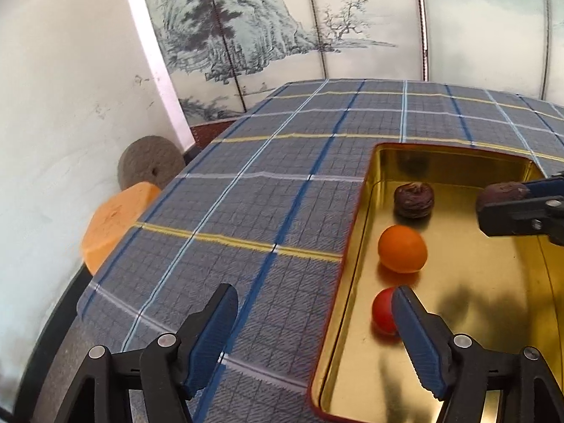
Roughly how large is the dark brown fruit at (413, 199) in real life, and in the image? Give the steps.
Actual size ≈ 3.5 cm
Opposite edges: (413, 221), (414, 182)
Apparent size = √((414 − 413)² + (221 − 182)²) = 39 px
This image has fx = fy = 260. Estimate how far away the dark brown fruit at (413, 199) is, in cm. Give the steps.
Distance = focal length × actual size ÷ apparent size = 260 × 3.5 ÷ 39 = 23.3 cm
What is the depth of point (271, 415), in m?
0.130
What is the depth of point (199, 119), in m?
1.485
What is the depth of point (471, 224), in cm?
21.1
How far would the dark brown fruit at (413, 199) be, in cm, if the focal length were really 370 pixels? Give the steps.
Distance = focal length × actual size ÷ apparent size = 370 × 3.5 ÷ 39 = 33.2 cm
